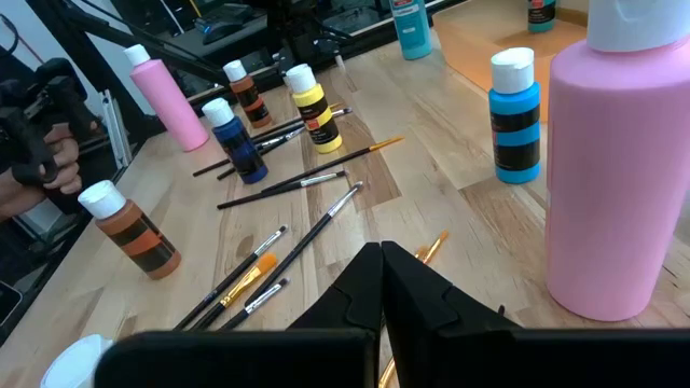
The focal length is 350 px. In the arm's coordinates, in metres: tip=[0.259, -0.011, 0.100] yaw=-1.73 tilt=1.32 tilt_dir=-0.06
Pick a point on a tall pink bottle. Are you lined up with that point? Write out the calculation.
Tall pink bottle: at (619, 95)
Spot straight below the gripper: below the picture
Error right in the picture: about 0.086 m
Error up in the picture: about 0.035 m
Picture right, in the arm's axes = (cos(yaw), sin(yaw)) = (cos(-1.73), sin(-1.73)) = (-0.159, -0.987)
Picture up, in the arm's axes = (-sin(yaw), cos(yaw)) = (0.987, -0.159)
Move = error right * picture right + error up * picture up = 0.086 * (-0.159, -0.987) + 0.035 * (0.987, -0.159) = (0.021, -0.090) m
Target = tip + move = (0.259, -0.011) + (0.021, -0.090) = (0.280, -0.101) m
Length of the move = sqrt(0.021^2 + (-0.090)^2) = 0.092 m
Lined up (within 0.02 m)? 0.092 >= 0.02, so no
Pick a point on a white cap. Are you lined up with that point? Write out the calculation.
White cap: at (513, 60)
Spot straight below the gripper: below the picture
Error right in the picture: about 0.095 m
Error up in the picture: about 0.160 m
Picture right, in the arm's axes = (cos(yaw), sin(yaw)) = (cos(-1.73), sin(-1.73)) = (-0.159, -0.987)
Picture up, in the arm's axes = (-sin(yaw), cos(yaw)) = (0.987, -0.159)
Move = error right * picture right + error up * picture up = 0.095 * (-0.159, -0.987) + 0.160 * (0.987, -0.159) = (0.143, -0.119) m
Target = tip + move = (0.259, -0.011) + (0.143, -0.119) = (0.402, -0.130) m
Length of the move = sqrt(0.143^2 + (-0.119)^2) = 0.186 m
Lined up (within 0.02 m)? 0.186 >= 0.02, so no
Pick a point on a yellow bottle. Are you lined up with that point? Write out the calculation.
Yellow bottle: at (307, 91)
Spot straight below the gripper: below the picture
Error right in the picture: about -0.072 m
Error up in the picture: about 0.281 m
Picture right, in the arm's axes = (cos(yaw), sin(yaw)) = (cos(-1.73), sin(-1.73)) = (-0.159, -0.987)
Picture up, in the arm's axes = (-sin(yaw), cos(yaw)) = (0.987, -0.159)
Move = error right * picture right + error up * picture up = -0.072 * (-0.159, -0.987) + 0.281 * (0.987, -0.159) = (0.289, 0.026) m
Target = tip + move = (0.259, -0.011) + (0.289, 0.026) = (0.548, 0.015) m
Length of the move = sqrt(0.289^2 + 0.026^2) = 0.290 m
Lined up (within 0.02 m)? 0.290 >= 0.02, so no
